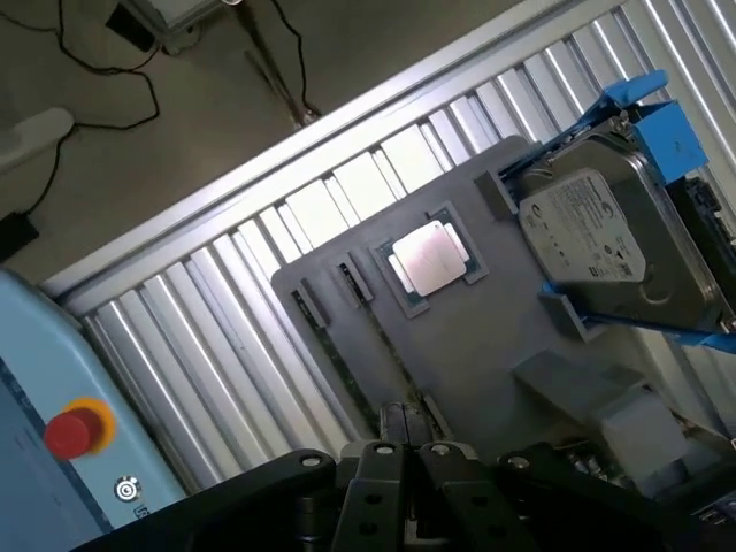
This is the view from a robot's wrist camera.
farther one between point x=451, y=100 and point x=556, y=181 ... point x=451, y=100
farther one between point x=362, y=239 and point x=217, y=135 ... point x=217, y=135
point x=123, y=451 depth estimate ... 29 centimetres
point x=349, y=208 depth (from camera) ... 33 centimetres
